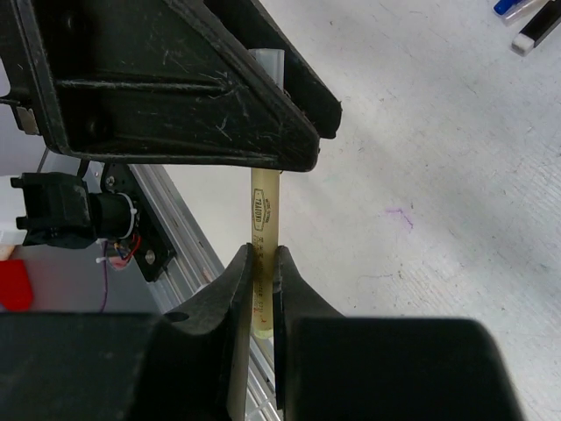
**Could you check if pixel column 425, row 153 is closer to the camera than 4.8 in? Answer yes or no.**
no

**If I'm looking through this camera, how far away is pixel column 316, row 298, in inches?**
approximately 3.6 in

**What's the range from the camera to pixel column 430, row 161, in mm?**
approximately 271 mm

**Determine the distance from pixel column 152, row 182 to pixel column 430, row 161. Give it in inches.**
approximately 14.6 in

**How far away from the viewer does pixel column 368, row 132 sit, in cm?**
approximately 30.1 cm

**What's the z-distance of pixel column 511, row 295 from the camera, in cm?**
approximately 23.9 cm

